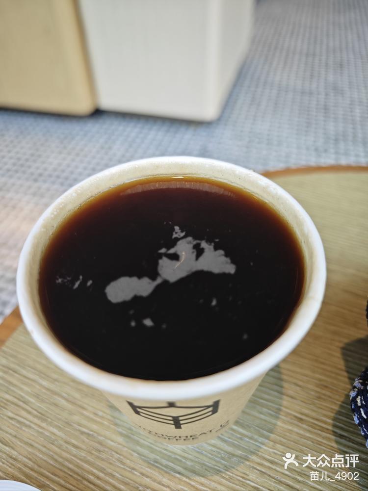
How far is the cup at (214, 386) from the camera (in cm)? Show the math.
Opposite edges: (63, 193), (284, 359)
Actual size ≈ 11.2 cm
Size in pixels = √((284 − 63)² + (359 − 193)²) = 276 px
Focal length ≈ 330 px
Distance from the camera = focal length × actual size / size in pixels = 330 × 11.2 / 276 = 13.4 cm
